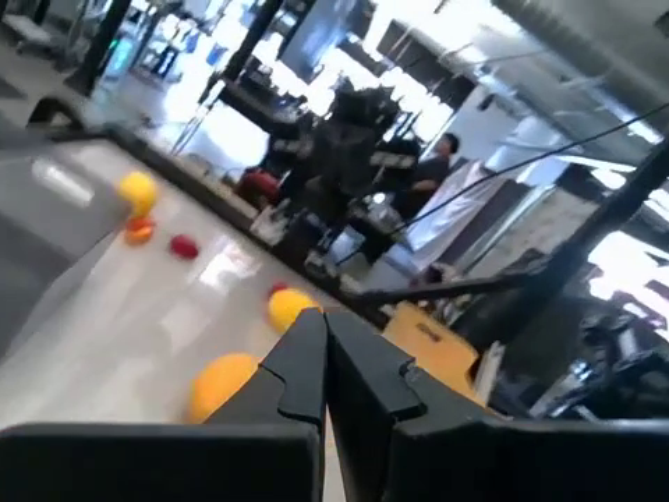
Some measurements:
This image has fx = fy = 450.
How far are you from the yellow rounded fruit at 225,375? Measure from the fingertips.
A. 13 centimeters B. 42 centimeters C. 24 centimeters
C
